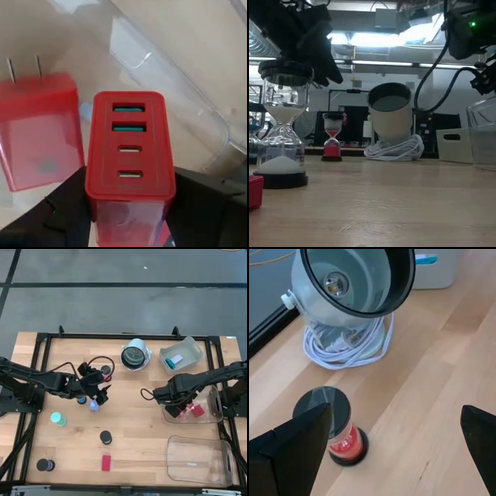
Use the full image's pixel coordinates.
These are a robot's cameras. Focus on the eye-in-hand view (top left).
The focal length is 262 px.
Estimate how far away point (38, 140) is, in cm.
13.3
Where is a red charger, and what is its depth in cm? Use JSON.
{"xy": [128, 162], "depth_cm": 8.4}
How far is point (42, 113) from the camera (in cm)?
12.6
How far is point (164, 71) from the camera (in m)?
0.170
